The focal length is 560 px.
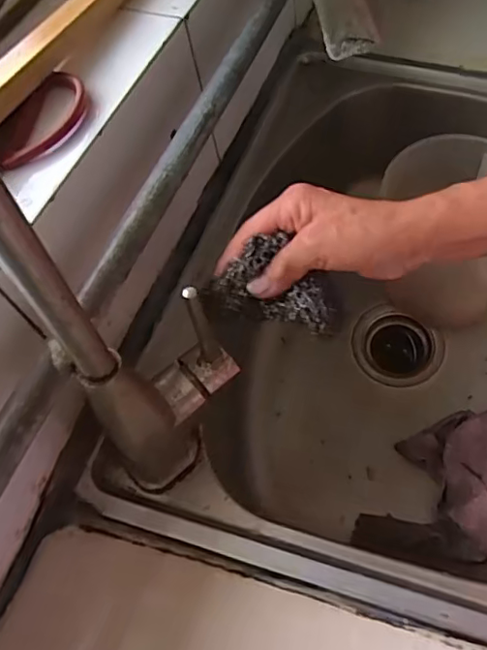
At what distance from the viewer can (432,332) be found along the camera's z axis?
0.680 meters

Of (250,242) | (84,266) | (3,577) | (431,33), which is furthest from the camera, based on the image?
(431,33)

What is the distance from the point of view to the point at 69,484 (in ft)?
1.455

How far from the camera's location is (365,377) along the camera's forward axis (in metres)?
0.657

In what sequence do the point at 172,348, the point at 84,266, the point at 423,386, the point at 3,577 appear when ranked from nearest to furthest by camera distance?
1. the point at 3,577
2. the point at 172,348
3. the point at 84,266
4. the point at 423,386

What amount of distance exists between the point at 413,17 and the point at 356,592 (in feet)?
2.307

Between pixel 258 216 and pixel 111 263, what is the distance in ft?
0.326

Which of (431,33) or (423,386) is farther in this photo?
(431,33)

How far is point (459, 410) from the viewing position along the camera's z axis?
615 mm

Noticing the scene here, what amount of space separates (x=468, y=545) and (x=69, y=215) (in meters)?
0.473

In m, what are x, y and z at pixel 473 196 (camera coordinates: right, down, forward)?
(0.147, -0.082, 0.332)

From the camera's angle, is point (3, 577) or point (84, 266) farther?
point (84, 266)

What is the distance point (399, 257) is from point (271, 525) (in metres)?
0.211

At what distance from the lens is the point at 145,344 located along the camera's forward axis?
0.499 metres

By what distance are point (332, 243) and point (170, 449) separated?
0.185 metres

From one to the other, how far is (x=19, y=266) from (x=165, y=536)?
0.813ft

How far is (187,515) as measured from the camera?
1.399 ft

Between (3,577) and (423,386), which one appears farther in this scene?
(423,386)

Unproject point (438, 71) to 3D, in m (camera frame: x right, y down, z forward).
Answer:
(0.227, -0.297, 0.599)

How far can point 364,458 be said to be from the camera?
2.018 feet

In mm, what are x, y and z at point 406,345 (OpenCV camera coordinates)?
(217, 24, 719)

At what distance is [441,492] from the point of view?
1.888ft

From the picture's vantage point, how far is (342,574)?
38.8 centimetres
